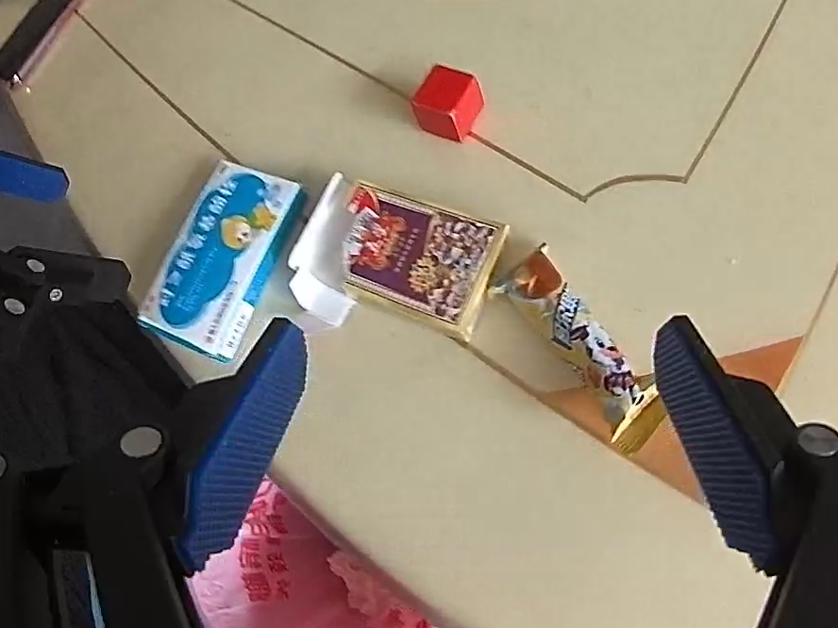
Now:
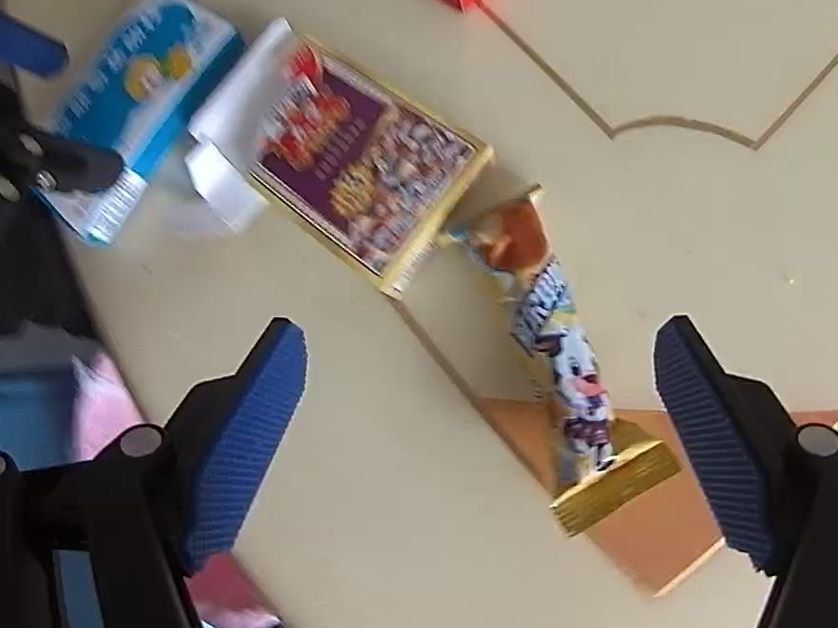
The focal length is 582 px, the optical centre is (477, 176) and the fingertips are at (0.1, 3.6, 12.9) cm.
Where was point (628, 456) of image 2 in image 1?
[651, 395]
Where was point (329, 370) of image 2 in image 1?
[431, 404]
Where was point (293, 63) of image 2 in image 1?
[356, 201]
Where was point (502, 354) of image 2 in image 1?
[549, 356]
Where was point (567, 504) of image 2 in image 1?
[621, 437]
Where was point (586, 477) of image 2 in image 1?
[629, 412]
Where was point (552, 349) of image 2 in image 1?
[582, 335]
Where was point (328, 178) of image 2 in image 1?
[404, 271]
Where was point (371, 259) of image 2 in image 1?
[448, 315]
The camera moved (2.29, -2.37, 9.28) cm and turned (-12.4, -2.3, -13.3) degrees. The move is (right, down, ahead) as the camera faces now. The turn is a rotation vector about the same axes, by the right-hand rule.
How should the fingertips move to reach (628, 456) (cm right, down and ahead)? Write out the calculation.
In image 1: (651, 395)
Lens distortion: large, but it has little effect on this depth
With the camera's turn undone = (651, 395) rotated by (12.4, 2.3, 13.3) degrees = (627, 297)
Parallax in y = 297 - 456 = -159 px
Pixels from centre = 297 - 176 = 121 px
Depth = (focal length * move down - pixels from centre * move ahead) / parallax = (582 * (-2.37) - 121 * 9.28) / (-159) = (-1379.34 - 1122.88) / (-159) = -2502.22 / (-159) = 15.7 cm
Right of the camera ~ 4.5 cm
Down from the camera ~ 8.5 cm
From the fingertips = (right, down, depth) - fingertips = (4.5, 8.5, 15.7) - (0.1, 3.6, 12.9) = (4.4, 4.9, 2.8) cm
Between the fingers? no
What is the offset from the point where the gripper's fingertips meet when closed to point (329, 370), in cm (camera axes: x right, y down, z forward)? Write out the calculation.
In image 1: (431, 404)
Lens distortion: small
With the camera's turn undone = (431, 404) rotated by (12.4, 2.3, 13.3) degrees = (422, 256)
Parallax in y = 256 - 370 = -114 px
Pixels from centre = 256 - 176 = 80 px
Depth = (focal length * move down - pixels from centre * move ahead) / parallax = (582 * (-2.37) - 80 * 9.28) / (-114) = (-1379.34 - 742.4) / (-114) = -2121.74 / (-114) = 18.6 cm
Right of the camera ~ -5.1 cm
Down from the camera ~ 6.6 cm
From the fingertips = (right, down, depth) - fingertips = (-5.1, 6.6, 18.6) - (0.1, 3.6, 12.9) = (-5.2, 3.0, 5.7) cm
Between the fingers? no
